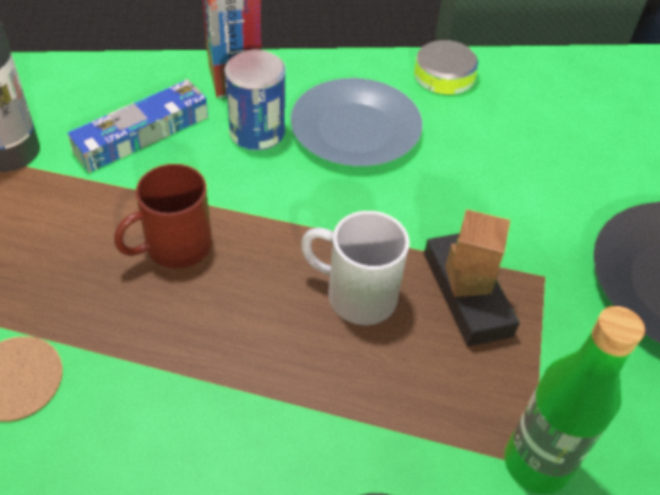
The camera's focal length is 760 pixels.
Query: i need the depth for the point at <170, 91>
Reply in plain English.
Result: The z-distance from the camera to the point at <170, 91> is 99.0 cm.
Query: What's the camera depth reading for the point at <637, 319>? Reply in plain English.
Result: The depth of the point at <637, 319> is 56.3 cm.
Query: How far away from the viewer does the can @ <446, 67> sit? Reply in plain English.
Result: Relative to the camera, the can @ <446, 67> sits at a depth of 105.0 cm.
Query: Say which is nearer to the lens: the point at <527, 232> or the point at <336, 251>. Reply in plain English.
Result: From the camera's viewpoint, the closer of the point at <527, 232> and the point at <336, 251> is the point at <336, 251>.
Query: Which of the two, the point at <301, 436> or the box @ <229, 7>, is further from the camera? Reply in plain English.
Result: Out of the point at <301, 436> and the box @ <229, 7>, the one further from the camera is the box @ <229, 7>.
